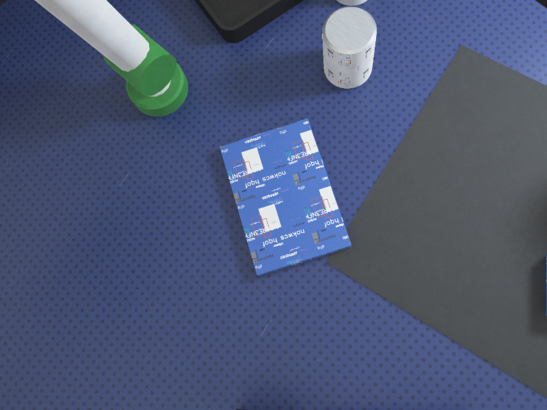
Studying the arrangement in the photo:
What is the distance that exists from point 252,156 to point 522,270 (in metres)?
0.410

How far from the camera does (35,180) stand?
0.873 meters

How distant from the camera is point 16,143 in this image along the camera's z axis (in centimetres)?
89.4

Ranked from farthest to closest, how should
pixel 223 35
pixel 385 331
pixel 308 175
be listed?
pixel 223 35 → pixel 308 175 → pixel 385 331

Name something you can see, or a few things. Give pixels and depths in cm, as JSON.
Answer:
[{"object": "can", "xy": [349, 46], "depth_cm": 75.2}, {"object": "book", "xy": [284, 197], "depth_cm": 80.7}]

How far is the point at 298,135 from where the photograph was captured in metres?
0.829

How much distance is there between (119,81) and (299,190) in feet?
1.157

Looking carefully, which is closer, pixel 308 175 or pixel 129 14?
pixel 308 175

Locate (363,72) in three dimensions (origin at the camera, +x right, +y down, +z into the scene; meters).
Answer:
(0.132, -0.194, 0.816)

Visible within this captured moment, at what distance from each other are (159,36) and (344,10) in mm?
322

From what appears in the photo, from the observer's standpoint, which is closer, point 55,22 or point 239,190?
point 239,190

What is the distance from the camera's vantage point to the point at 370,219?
2.620 ft

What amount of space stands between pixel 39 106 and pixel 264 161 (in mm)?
388

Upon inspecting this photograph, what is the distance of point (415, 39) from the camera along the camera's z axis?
0.865 meters

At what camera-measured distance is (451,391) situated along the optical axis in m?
0.731

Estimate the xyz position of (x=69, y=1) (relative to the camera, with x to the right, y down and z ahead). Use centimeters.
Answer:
(-21.6, -21.6, 59.0)

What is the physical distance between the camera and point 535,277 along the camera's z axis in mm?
754

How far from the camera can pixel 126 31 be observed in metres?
0.698
